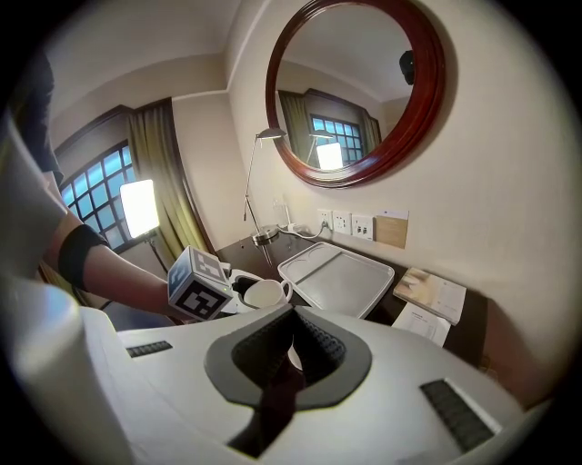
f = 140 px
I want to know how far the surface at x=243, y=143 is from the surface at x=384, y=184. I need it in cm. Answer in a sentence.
The distance of the surface at x=243, y=143 from the surface at x=384, y=184 is about 130.3 centimetres.
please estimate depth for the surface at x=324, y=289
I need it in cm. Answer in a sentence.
The surface at x=324, y=289 lies at roughly 35.9 centimetres from the camera.
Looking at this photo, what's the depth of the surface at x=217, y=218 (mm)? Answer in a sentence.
The distance from the camera to the surface at x=217, y=218 is 1286 millimetres.
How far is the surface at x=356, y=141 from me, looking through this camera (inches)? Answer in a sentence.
Along the camera's viewing axis, the surface at x=356, y=141 is 13.5 inches out.
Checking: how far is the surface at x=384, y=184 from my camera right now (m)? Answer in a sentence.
Relative to the camera, the surface at x=384, y=184 sits at a depth of 0.343 metres.
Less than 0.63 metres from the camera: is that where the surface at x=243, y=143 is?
No
